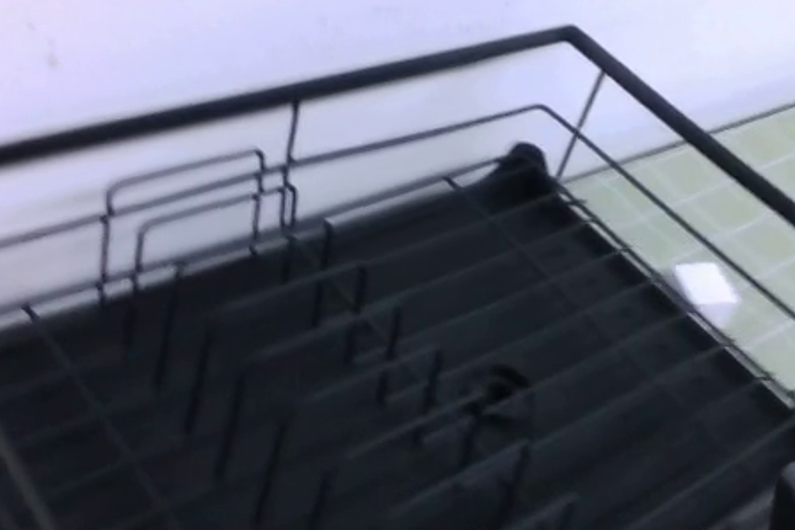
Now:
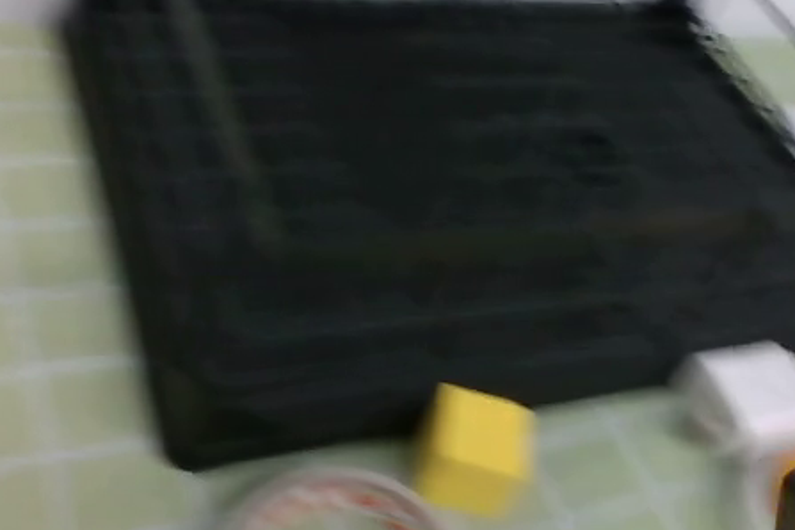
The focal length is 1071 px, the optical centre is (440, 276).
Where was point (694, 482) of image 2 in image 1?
out of view
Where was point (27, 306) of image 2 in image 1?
out of view
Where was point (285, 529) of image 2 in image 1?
out of view
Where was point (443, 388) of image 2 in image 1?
out of view
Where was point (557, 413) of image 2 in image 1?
out of view
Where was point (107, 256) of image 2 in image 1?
out of view
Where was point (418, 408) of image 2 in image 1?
out of view
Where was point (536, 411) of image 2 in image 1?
out of view
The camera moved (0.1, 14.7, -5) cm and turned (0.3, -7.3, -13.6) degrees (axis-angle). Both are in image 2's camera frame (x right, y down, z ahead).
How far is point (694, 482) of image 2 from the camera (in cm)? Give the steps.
Match in image 1: out of view, so can't triangulate
Depth: about 51.0 cm
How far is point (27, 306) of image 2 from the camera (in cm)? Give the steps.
Match in image 1: out of view, so can't triangulate
Depth: about 46.5 cm
